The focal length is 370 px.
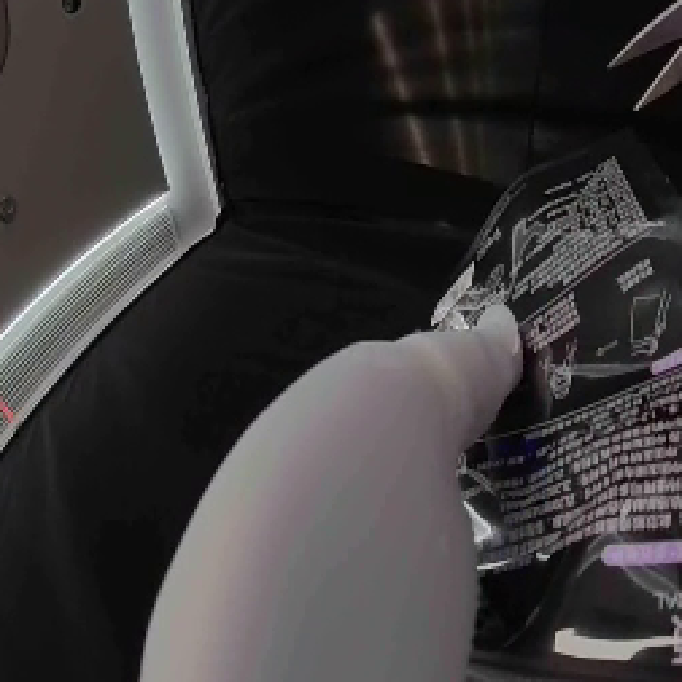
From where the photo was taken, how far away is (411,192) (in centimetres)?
124.3

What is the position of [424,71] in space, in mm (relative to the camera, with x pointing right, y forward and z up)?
(224, 1005, 663)

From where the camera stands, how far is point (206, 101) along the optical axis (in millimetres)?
1393

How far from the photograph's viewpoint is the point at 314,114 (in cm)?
124.4

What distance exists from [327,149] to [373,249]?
1.131ft

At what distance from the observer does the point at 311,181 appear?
1402mm

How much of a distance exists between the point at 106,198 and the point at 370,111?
943mm

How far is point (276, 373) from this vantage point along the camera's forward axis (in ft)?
3.10

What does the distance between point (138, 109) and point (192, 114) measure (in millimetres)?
236

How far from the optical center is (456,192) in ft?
3.81

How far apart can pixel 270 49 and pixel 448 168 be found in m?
0.70

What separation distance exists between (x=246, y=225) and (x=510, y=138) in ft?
3.65

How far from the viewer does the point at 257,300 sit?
1195 millimetres

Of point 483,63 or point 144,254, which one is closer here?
point 483,63

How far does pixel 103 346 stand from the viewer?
118.5cm

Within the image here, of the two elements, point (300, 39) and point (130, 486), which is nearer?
point (130, 486)

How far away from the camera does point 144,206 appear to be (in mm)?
1324

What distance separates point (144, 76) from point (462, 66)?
1.08 meters

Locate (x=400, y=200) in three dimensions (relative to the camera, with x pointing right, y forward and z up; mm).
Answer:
(201, 1279, 406)

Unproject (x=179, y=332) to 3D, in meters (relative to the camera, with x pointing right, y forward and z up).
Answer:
(-0.525, 1.154, 0.033)

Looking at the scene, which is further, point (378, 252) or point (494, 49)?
point (378, 252)
